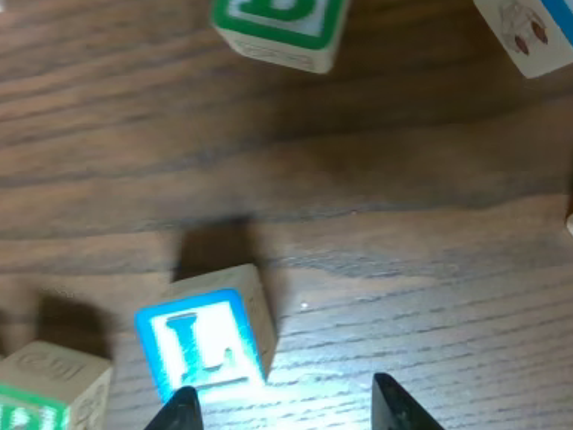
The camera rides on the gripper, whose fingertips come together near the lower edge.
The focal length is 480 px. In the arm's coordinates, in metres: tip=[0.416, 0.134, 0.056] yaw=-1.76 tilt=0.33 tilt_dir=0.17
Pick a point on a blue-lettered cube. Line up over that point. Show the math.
Blue-lettered cube: at (206, 331)
Where the gripper would land: (295, 330)
Error right in the image: about -0.022 m
Error up in the image: about 0.009 m
Image right, in the arm's axes = (cos(yaw), sin(yaw)) = (cos(-1.76), sin(-1.76)) = (-0.188, -0.982)
Image up, in the arm's axes = (-sin(yaw), cos(yaw)) = (0.982, -0.188)
Move = error right * image right + error up * image up = -0.022 * (-0.188, -0.982) + 0.009 * (0.982, -0.188) = (0.013, 0.020) m
Goal = tip + move = (0.416, 0.134) + (0.013, 0.020) = (0.429, 0.154) m
Distance to move = sqrt(0.013^2 + 0.020^2) = 0.024 m
Lined up to begin with (within 0.02 m)? 0.024 >= 0.02, so no
